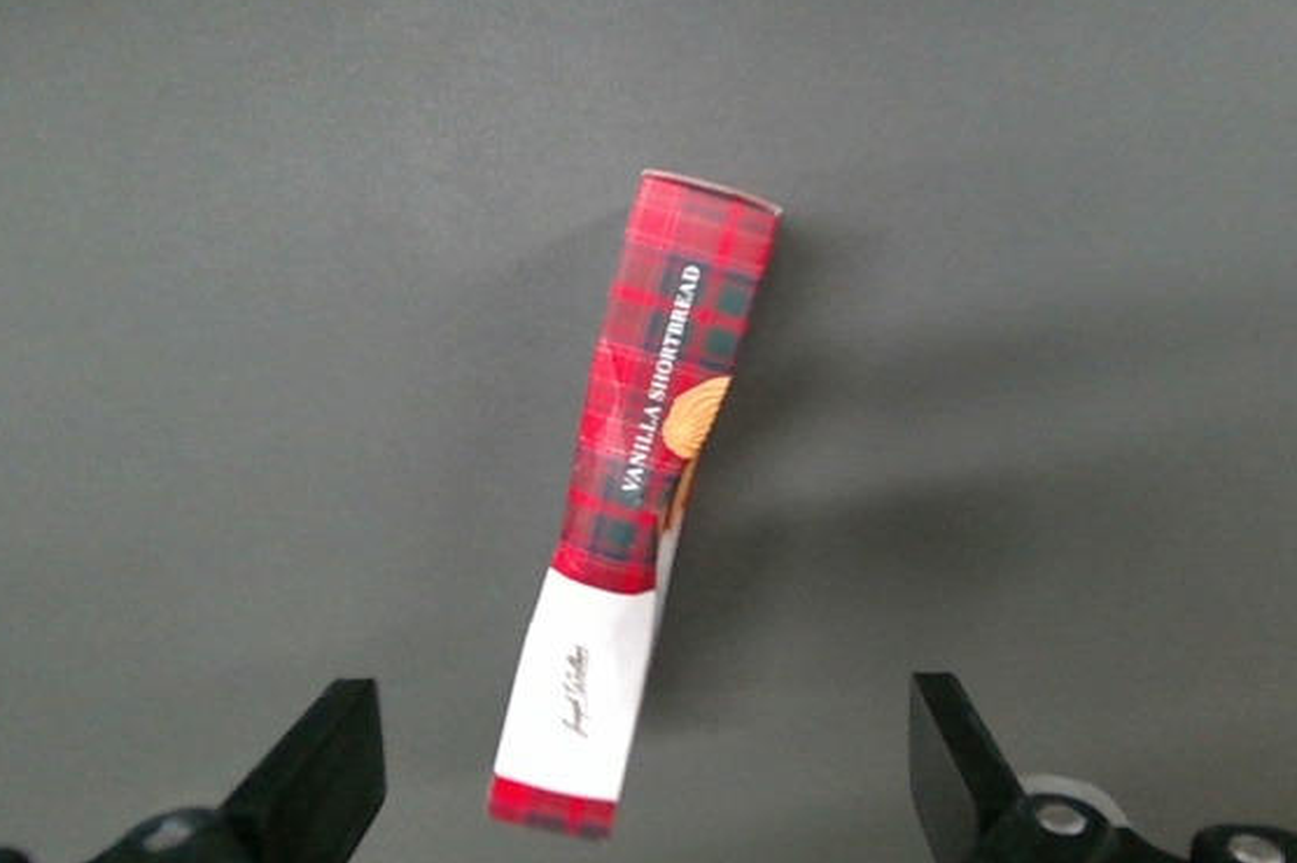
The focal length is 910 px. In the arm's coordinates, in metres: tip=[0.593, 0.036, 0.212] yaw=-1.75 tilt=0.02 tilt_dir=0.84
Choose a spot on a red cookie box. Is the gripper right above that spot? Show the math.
Red cookie box: pixel (665, 425)
Spot straight below the gripper: (667, 517)
Offset right in the image ≈ 0.000 m
Offset up in the image ≈ 0.027 m
Image right, in the arm's axes = (cos(yaw), sin(yaw)) = (cos(-1.75), sin(-1.75)) = (-0.178, -0.984)
Image up, in the arm's axes = (-sin(yaw), cos(yaw)) = (0.984, -0.178)
Move = offset right × image right + offset up × image up = 0.000 × (-0.178, -0.984) + 0.027 × (0.984, -0.178) = (0.027, -0.005) m
Goal = tip + move = (0.593, 0.036) + (0.027, -0.005) = (0.620, 0.031) m
Distance to move = √(0.027² + (-0.005)²) = 0.027 m
Lined up (within 0.02 m)? 0.027 ≥ 0.02, so no
